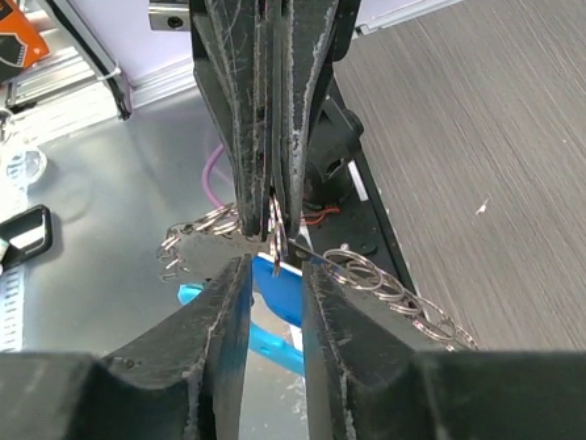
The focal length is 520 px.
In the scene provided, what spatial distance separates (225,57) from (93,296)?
0.56 meters

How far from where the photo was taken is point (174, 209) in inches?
26.37

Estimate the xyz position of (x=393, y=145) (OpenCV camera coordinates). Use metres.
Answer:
(0.124, -0.093, 0.638)

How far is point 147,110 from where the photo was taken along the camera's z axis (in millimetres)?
767

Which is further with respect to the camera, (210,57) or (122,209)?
(122,209)

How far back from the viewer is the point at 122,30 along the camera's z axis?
71.6 cm

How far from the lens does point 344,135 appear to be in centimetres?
50.4

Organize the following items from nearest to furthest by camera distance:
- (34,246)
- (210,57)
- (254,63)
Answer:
(254,63) < (210,57) < (34,246)

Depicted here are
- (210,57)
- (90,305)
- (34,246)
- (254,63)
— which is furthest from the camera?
(34,246)

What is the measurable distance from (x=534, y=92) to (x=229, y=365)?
636 mm

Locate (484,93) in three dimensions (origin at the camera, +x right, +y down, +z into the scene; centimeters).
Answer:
(23.8, -15.7, 64.1)

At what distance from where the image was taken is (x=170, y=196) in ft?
2.24

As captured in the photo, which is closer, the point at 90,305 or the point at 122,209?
the point at 90,305

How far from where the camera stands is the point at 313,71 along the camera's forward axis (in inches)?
5.74

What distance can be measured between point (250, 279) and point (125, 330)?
1.634 ft

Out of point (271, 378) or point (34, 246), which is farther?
point (34, 246)

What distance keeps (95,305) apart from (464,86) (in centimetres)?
53.9

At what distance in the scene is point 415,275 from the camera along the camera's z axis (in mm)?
556

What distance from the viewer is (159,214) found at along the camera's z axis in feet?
2.21

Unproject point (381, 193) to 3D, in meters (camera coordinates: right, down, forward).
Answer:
(0.105, -0.031, 0.615)

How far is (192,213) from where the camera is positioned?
0.66 m

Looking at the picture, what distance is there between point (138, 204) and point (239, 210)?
56.1cm

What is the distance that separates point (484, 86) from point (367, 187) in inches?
7.95
